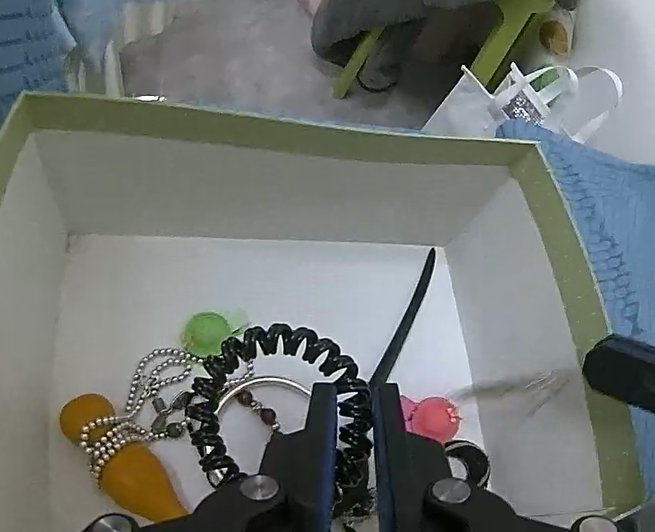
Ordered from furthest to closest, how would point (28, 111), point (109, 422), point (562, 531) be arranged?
point (109, 422) → point (28, 111) → point (562, 531)

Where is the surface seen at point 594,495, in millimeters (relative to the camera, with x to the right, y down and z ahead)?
(115, 100, 166)

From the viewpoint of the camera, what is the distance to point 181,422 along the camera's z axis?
0.697 ft

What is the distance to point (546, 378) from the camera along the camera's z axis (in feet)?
0.679

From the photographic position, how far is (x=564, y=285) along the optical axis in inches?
7.86

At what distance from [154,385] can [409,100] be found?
955 mm

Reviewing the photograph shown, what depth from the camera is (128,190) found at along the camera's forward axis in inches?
8.29

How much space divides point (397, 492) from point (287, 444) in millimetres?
26

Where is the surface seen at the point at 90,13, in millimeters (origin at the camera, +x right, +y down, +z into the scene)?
(-193, -203, 310)

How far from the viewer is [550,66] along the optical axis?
82.0 cm

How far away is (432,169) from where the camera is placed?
0.218 meters

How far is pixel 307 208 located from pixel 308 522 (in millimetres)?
186

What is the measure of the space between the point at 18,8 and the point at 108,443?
207mm

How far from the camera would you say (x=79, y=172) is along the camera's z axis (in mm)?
192

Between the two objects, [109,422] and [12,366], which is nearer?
[12,366]

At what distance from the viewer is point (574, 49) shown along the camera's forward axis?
830 millimetres

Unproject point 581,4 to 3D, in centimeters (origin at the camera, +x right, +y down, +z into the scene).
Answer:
(52.7, -56.0, 79.3)

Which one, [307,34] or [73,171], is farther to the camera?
[307,34]

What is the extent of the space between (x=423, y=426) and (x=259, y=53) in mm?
950

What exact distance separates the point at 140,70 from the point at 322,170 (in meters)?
0.845

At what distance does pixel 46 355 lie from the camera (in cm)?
19.9

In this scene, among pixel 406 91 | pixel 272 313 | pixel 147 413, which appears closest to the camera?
pixel 147 413

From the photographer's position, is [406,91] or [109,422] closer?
[109,422]
